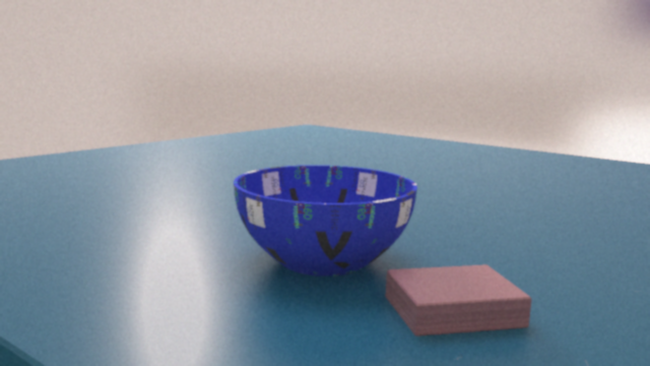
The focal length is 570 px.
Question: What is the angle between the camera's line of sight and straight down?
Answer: around 78 degrees

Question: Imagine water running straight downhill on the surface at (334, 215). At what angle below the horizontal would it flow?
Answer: around 86 degrees

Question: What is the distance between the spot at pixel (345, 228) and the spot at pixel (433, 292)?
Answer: around 6 centimeters

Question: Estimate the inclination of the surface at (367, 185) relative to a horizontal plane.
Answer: around 80 degrees

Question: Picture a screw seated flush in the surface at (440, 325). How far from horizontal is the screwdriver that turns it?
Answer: around 0 degrees

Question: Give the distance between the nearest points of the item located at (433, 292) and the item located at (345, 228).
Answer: around 2 centimeters

